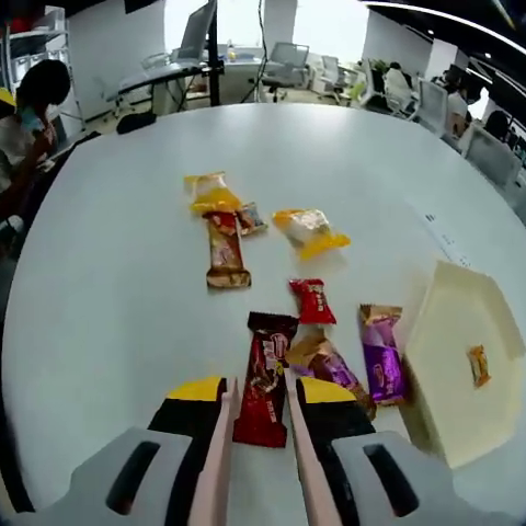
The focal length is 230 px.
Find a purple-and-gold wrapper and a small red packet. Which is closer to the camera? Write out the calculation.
Purple-and-gold wrapper: at (330, 369), depth ≈ 13.2 cm
Small red packet: at (315, 301), depth ≈ 17.2 cm
Depths: 13.2 < 17.2
Closer to the camera: purple-and-gold wrapper
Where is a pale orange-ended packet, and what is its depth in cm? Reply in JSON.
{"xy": [309, 230], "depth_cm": 20.0}
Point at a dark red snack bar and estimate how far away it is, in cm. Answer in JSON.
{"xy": [265, 378], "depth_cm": 14.0}
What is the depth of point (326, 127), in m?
0.412
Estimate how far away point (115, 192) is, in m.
0.259
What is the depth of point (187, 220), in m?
0.230
